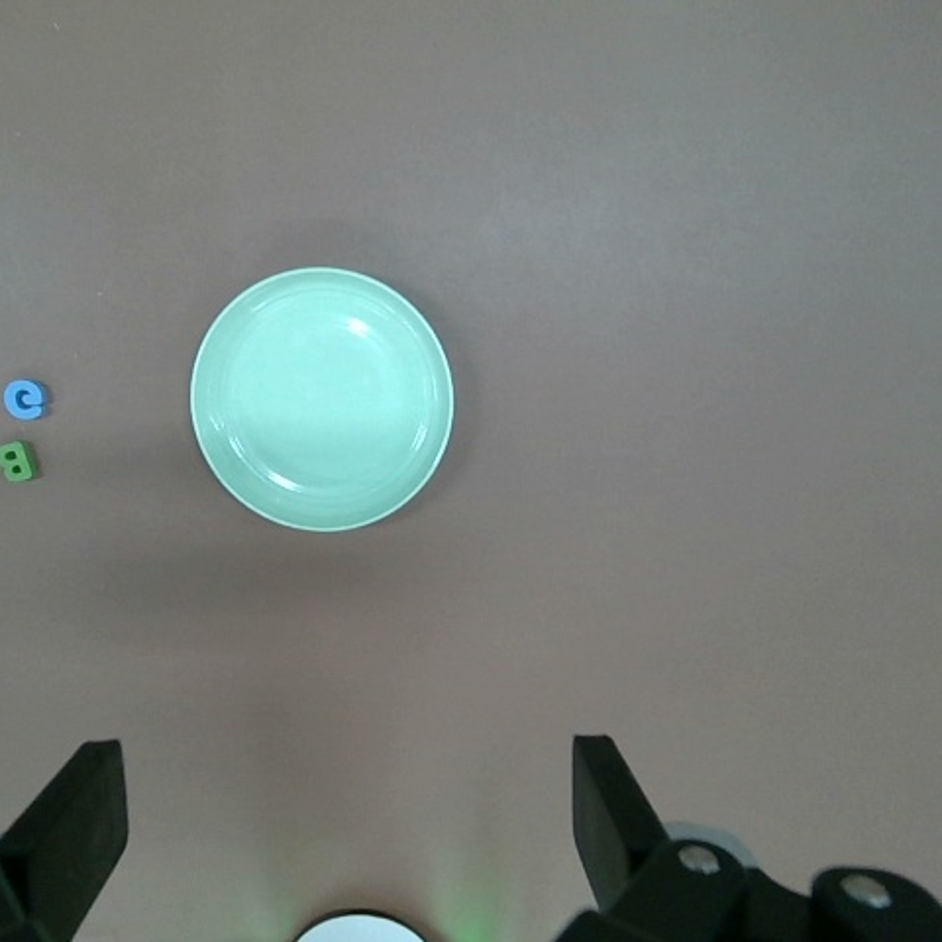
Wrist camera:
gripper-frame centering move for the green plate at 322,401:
4.4 centimeters to the left, then 6.6 centimeters up
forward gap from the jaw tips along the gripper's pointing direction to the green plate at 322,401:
44.0 centimeters
